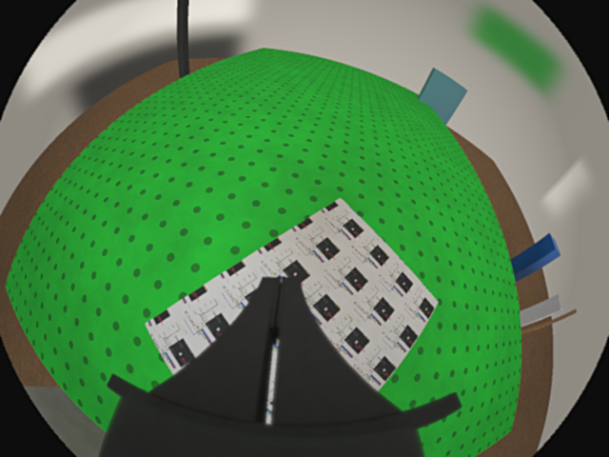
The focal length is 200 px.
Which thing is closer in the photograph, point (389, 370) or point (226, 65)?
point (389, 370)

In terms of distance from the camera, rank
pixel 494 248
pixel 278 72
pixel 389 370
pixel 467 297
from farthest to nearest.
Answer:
pixel 278 72, pixel 494 248, pixel 467 297, pixel 389 370

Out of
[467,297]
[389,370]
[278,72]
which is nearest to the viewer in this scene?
[389,370]

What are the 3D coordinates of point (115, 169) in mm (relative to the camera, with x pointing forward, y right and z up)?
(234, -338, 105)

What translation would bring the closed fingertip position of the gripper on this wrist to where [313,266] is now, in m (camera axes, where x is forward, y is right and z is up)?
(0.134, 0.020, -0.016)

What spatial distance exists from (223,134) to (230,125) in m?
0.037

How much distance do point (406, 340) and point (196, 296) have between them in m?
0.242

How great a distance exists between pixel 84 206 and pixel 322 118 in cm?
51.3

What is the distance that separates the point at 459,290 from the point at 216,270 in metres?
0.347

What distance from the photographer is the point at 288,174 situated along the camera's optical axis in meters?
0.291

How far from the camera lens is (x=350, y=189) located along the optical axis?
0.983 ft

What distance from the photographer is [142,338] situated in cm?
13.7

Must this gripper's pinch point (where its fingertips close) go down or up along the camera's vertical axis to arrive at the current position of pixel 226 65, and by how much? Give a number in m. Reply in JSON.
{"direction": "up", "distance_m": 0.699}

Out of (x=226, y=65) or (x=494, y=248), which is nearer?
(x=494, y=248)

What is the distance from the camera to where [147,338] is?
140mm

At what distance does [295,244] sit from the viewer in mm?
233

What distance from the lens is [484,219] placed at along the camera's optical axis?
36.7cm

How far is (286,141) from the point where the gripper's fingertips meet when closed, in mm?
308

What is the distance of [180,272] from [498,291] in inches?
21.27

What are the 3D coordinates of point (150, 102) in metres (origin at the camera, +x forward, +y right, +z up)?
(0.368, -0.434, 0.356)

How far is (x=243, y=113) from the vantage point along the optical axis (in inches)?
14.53

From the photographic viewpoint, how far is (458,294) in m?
0.238

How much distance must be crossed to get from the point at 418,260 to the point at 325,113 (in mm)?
386

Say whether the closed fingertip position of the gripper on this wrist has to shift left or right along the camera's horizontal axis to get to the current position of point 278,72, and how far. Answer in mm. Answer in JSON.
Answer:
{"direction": "left", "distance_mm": 86}

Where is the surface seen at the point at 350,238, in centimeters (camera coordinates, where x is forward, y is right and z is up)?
(25.2, 5.9, -1.3)

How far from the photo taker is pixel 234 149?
0.302m
